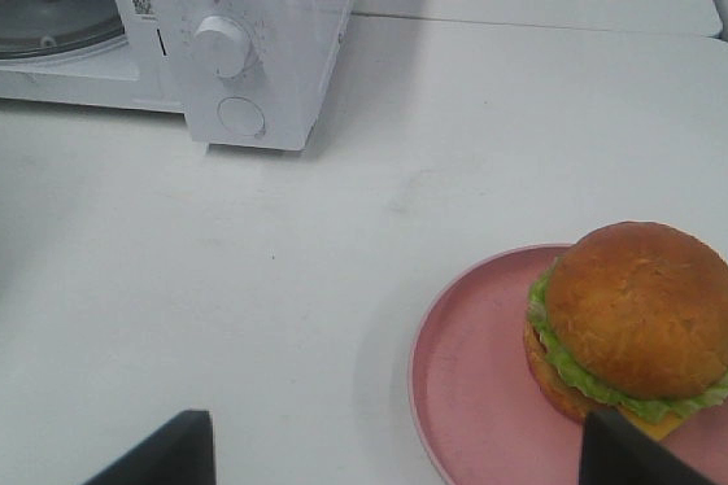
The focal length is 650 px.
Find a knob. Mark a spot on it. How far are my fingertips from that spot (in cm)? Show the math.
Where the fingertips would meet: pixel (401, 454), depth ≈ 12.0 cm
Knob: pixel (222, 46), depth ≈ 43.3 cm
Ahead = object depth - fingertip depth = 43.3 - 12.0 = 31.3 cm
Right of the fingertips ≈ -11.8 cm
Down from the fingertips ≈ -19.1 cm
Distance = sqrt(ahead^2 + right^2 + down^2) = sqrt(31.3^2 + (-11.8)^2 + (-19.1)^2) = 38.5 cm
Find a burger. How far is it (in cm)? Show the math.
Location: (635, 330)
Edges: (581, 239), (689, 417)
Apparent size = sqrt((689 - 581)^2 + (417 - 239)^2) = 208 px
True size ≈ 10.2 cm
Depth = focal length * true size / apparent size = 650 * 10.2 / 208 = 31.9 cm
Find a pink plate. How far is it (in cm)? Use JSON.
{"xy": [505, 450], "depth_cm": 36.3}
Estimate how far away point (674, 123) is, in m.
0.568
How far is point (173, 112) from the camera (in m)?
0.505
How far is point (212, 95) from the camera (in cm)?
48.5
